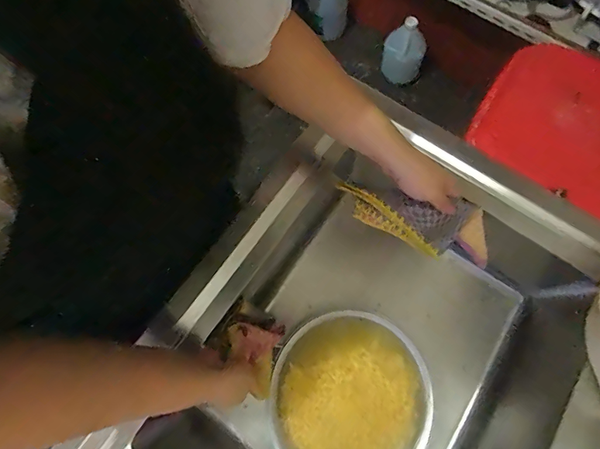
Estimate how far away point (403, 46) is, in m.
1.341
